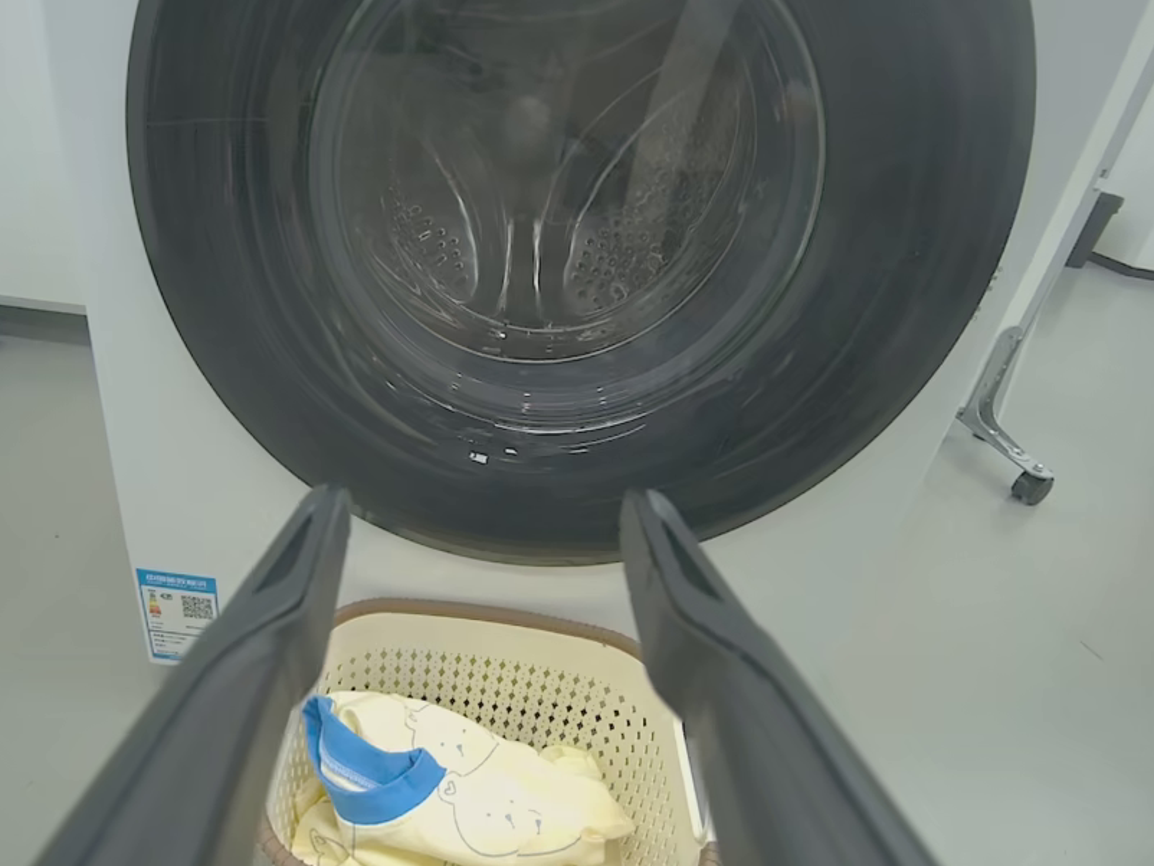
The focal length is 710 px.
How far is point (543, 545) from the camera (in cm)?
47.7
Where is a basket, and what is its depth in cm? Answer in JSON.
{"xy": [537, 676], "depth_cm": 56.4}
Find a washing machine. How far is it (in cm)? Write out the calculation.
Location: (550, 176)
Edges: (88, 294), (1010, 294)
Apparent size = 1010 - 88 = 922 px
Actual size ≈ 56.2 cm
Distance from the camera = focal length · actual size / apparent size = 710 · 56.2 / 922 = 43.3 cm
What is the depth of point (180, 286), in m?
0.40
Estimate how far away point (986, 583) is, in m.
0.88
